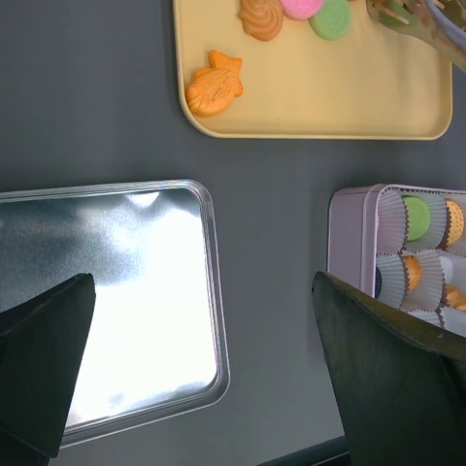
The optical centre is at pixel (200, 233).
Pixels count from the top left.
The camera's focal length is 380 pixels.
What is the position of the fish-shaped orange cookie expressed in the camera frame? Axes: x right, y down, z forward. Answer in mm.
(12, -114, 294)
